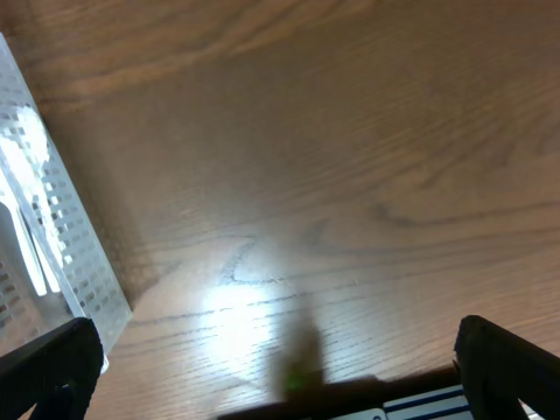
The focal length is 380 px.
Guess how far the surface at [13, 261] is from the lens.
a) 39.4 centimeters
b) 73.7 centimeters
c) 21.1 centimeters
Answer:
a
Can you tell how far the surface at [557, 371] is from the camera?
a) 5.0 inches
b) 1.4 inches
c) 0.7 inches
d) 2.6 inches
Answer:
d
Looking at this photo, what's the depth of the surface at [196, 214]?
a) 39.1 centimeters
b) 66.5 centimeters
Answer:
a
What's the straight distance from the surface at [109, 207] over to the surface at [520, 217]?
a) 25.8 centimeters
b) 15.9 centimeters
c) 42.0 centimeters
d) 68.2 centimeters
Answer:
c
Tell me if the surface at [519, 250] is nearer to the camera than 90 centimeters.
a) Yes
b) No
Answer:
a
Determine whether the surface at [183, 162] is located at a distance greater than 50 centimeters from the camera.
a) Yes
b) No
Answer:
b
